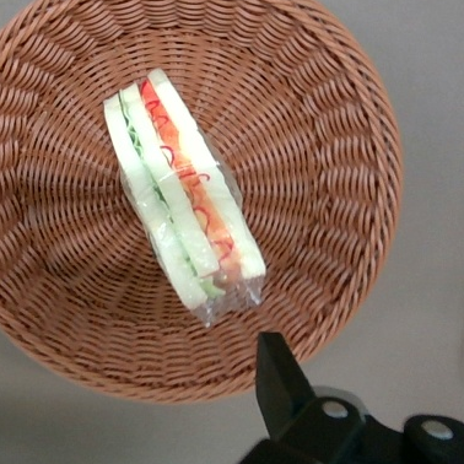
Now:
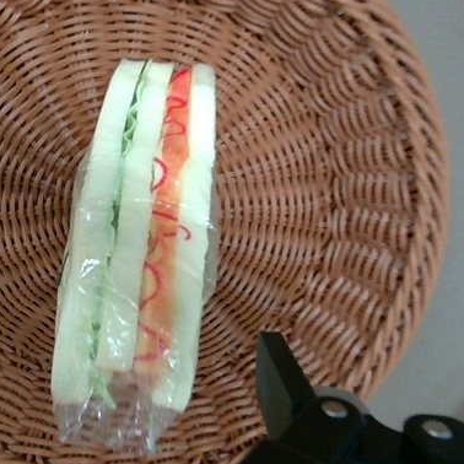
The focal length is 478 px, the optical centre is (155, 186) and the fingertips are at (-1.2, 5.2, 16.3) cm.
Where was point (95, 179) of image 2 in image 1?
[134, 182]
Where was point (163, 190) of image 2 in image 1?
[177, 161]
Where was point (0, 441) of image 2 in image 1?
[123, 377]
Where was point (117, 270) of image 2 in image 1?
[179, 221]
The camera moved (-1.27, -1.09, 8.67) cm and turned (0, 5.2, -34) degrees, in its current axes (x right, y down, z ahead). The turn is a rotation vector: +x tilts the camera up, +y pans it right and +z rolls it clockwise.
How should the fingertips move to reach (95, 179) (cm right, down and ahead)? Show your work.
Same point in image 1: (134, 182)
Lens distortion: small, but the shift is too small to rely on once the turn is undone
Estimated depth ≈ 17.1 cm
Right of the camera = (x - centre x) · depth / focal length = (95 - 155) · 17.1 / 478 = -2.1 cm
Down from the camera = (y - centre y) · depth / focal length = (179 - 186) · 17.1 / 478 = -0.3 cm
Offset = (right, down, depth) - fingertips = (-2.1, -0.3, 17.1) - (-1.2, 5.2, 16.3) = (-0.9, -5.5, 0.8) cm
Would the fingertips close on that exact spot? no
